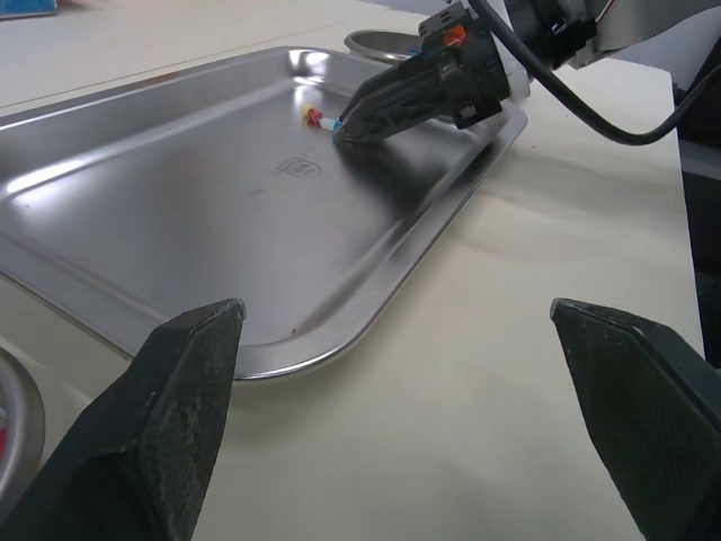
### Using depth, how far is the spot at [424, 326] from the spot at [219, 309]?
Around 98 mm

### How far back from the lens is the spot at [260, 334]?
Around 156 mm

### Ranking the spot at [424, 326] and the spot at [219, 309] by distance from the camera, which comes out farther?
The spot at [424, 326]

### Can you measure the spot at [575, 220] to the spot at [279, 471]?
Around 208 mm

### What depth does the camera see the spot at [236, 99] at?
Around 321 mm

### Find the distance between the spot at [575, 220] and the camera.
Around 248 mm

### what is distance between the spot at [268, 370] and the spot at [260, 334]
Around 41 mm

